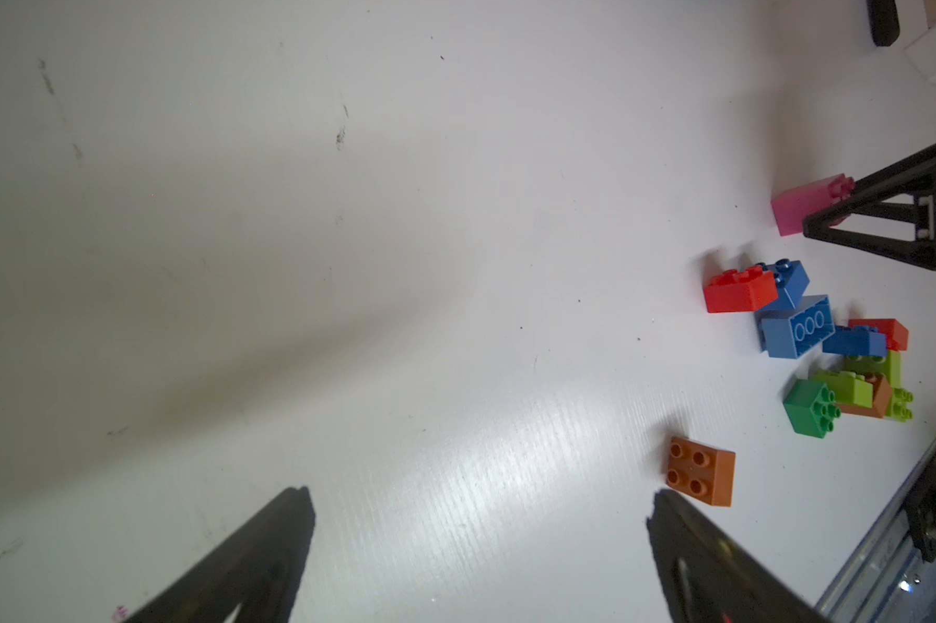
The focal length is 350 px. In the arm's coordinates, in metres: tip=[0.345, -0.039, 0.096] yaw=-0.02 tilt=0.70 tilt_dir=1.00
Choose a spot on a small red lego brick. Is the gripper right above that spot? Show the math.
Small red lego brick: at (745, 291)
Spot straight below the gripper: (412, 436)
Offset right in the image ≈ 0.220 m
Offset up in the image ≈ 0.076 m
Image right, in the arm's axes = (cos(yaw), sin(yaw)) = (cos(-0.02), sin(-0.02)) = (1.000, -0.020)
Image up, in the arm's axes = (-sin(yaw), cos(yaw)) = (0.020, 1.000)
Move = offset right · image right + offset up · image up = 0.220 · (1.000, -0.020) + 0.076 · (0.020, 1.000) = (0.222, 0.072) m
Goal = tip + move = (0.345, -0.039) + (0.222, 0.072) = (0.567, 0.033) m
Distance to move = √(0.222² + 0.072²) = 0.233 m
Lined up (within 0.02 m)? 0.233 ≥ 0.02, so no
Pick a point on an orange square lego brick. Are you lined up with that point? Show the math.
Orange square lego brick: at (700, 465)
Spot straight below the gripper: (412, 436)
Offset right in the image ≈ 0.185 m
Offset up in the image ≈ -0.030 m
Image right, in the arm's axes = (cos(yaw), sin(yaw)) = (cos(-0.02), sin(-0.02)) = (1.000, -0.020)
Image up, in the arm's axes = (-sin(yaw), cos(yaw)) = (0.020, 1.000)
Move = offset right · image right + offset up · image up = 0.185 · (1.000, -0.020) + (-0.030) · (0.020, 1.000) = (0.184, -0.034) m
Goal = tip + move = (0.345, -0.039) + (0.184, -0.034) = (0.529, -0.073) m
Distance to move = √(0.184² + (-0.034)²) = 0.187 m
Lined up (within 0.02 m)? 0.187 ≥ 0.02, so no
